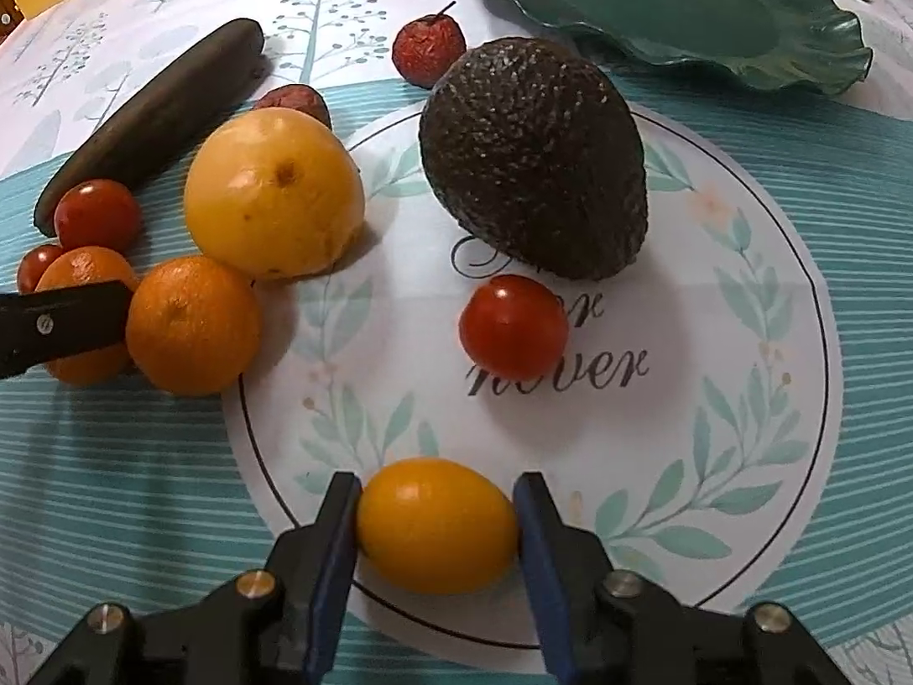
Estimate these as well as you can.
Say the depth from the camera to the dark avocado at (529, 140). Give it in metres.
0.112 metres
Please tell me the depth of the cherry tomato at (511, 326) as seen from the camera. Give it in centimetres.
12.2 centimetres
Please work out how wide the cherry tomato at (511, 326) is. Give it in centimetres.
2.6 centimetres
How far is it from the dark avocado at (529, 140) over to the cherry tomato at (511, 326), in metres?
0.045 metres
